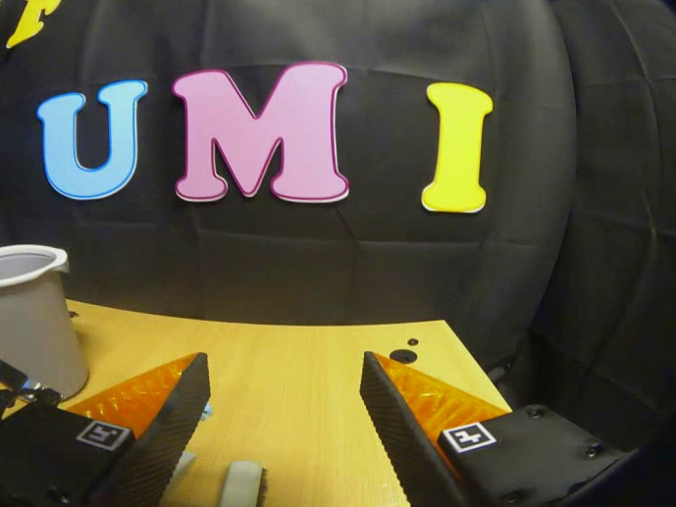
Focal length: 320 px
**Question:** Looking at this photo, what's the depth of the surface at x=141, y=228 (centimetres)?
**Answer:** 55.3 cm

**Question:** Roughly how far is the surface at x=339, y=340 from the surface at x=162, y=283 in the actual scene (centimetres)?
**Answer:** 40.3 cm

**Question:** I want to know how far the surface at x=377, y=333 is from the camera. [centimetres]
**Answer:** 65.2 cm

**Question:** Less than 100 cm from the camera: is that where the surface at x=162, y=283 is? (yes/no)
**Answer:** yes

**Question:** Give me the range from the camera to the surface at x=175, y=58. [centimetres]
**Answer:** 45.2 cm

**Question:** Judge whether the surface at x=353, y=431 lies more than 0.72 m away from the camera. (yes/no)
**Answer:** no

